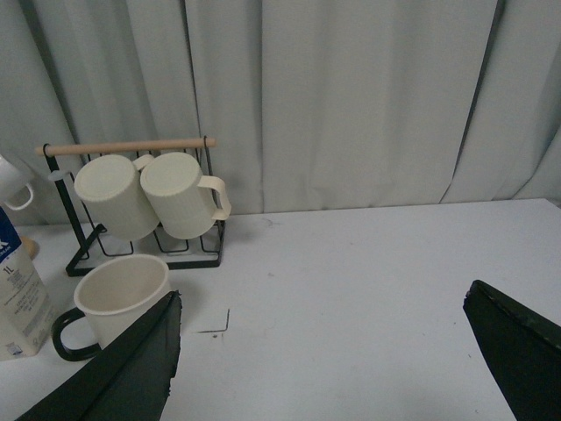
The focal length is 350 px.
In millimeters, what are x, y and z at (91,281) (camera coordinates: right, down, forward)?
(-204, 72, 374)

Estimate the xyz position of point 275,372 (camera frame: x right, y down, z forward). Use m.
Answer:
(-0.006, 0.167, 0.369)

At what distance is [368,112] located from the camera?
545mm

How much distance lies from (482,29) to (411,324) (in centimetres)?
41.1

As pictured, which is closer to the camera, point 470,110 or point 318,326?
point 318,326

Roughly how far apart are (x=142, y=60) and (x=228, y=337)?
1.245 ft

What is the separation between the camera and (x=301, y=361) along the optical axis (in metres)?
0.380

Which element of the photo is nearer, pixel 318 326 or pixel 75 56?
pixel 318 326

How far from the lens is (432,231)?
592 millimetres

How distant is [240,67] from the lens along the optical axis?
488 millimetres

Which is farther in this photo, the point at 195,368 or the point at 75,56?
the point at 75,56

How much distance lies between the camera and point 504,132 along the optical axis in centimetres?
57.1

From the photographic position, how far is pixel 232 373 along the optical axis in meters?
0.370

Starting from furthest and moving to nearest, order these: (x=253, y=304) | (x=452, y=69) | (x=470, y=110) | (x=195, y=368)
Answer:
(x=470, y=110) > (x=452, y=69) > (x=253, y=304) > (x=195, y=368)

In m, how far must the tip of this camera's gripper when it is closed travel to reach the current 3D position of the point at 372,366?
0.320

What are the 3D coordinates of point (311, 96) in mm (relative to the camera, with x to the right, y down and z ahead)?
(45, -176, 516)

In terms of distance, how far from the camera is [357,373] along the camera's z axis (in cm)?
36.6

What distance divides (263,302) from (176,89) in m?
0.320

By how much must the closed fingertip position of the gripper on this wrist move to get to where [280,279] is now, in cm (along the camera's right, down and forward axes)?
(-0.8, 6.9, 39.7)

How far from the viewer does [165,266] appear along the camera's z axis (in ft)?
1.258

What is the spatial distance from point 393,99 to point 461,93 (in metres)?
0.102

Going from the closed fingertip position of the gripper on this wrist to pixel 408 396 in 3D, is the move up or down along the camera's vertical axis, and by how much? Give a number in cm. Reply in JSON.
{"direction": "down", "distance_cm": 15.8}

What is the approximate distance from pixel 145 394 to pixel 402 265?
0.485 m

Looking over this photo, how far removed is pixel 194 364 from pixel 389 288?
0.270 metres

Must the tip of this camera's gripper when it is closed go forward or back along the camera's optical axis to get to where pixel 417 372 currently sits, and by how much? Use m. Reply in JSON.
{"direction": "forward", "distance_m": 0.265}

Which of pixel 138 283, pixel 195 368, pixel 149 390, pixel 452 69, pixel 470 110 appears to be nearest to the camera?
pixel 149 390

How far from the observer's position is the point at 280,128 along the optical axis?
53.8cm
